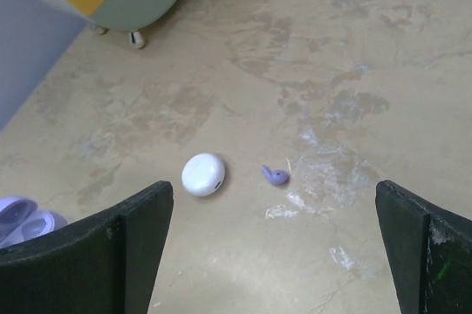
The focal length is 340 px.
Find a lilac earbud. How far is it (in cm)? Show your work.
Position in the image: (275, 177)
Opposite edges: (263, 174), (288, 180)
Apparent size = √((288 − 263)² + (180 − 174)²) = 26 px
Real size ≈ 2.8 cm
Depth = focal length × real size ÷ apparent size = 340 × 2.8 ÷ 26 = 36.6 cm
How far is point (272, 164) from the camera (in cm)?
37.1
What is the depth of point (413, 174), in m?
0.315
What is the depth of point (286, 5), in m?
0.486
